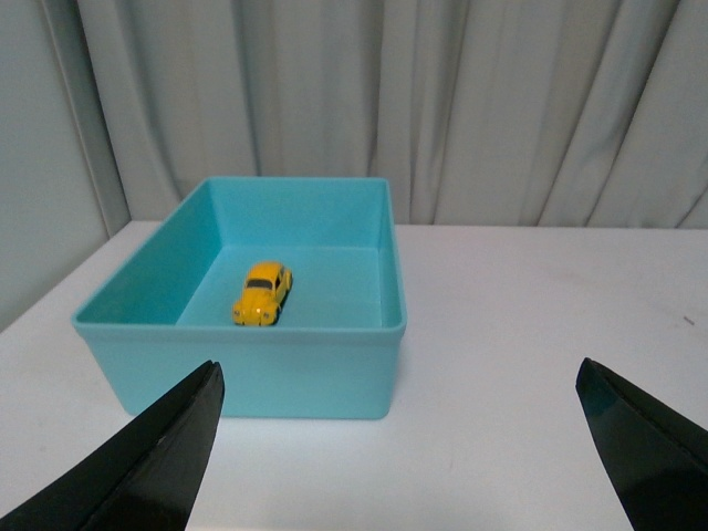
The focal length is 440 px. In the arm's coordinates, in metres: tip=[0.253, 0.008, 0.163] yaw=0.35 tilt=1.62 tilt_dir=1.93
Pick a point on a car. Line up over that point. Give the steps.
Car: pixel (262, 292)
Where the gripper would land: below the image
Gap right in the image ≈ -0.101 m
Gap up in the image ≈ 0.317 m
Image right, in the arm's axes = (cos(yaw), sin(yaw)) = (cos(0.35), sin(0.35)) = (0.939, 0.343)
Image up, in the arm's axes = (-sin(yaw), cos(yaw)) = (-0.343, 0.939)
Move = gap right · image right + gap up · image up = -0.101 · (0.939, 0.343) + 0.317 · (-0.343, 0.939) = (-0.204, 0.263) m
New position = tip + move = (0.253, 0.008) + (-0.204, 0.263) = (0.049, 0.271) m
Distance to move = √((-0.204)² + 0.263²) = 0.333 m
Lined up already (within 0.02 m)? 0.333 ≥ 0.02, so no
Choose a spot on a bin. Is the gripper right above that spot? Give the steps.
Bin: pixel (278, 377)
Where the gripper would land: below the image
Gap right in the image ≈ -0.064 m
Gap up in the image ≈ 0.185 m
Image right, in the arm's axes = (cos(yaw), sin(yaw)) = (cos(0.35), sin(0.35)) = (0.939, 0.343)
Image up, in the arm's axes = (-sin(yaw), cos(yaw)) = (-0.343, 0.939)
Move = gap right · image right + gap up · image up = -0.064 · (0.939, 0.343) + 0.185 · (-0.343, 0.939) = (-0.124, 0.152) m
New position = tip + move = (0.253, 0.008) + (-0.124, 0.152) = (0.129, 0.160) m
Distance to move = √((-0.124)² + 0.152²) = 0.196 m
Lined up (within 0.02 m)? 0.196 ≥ 0.02, so no
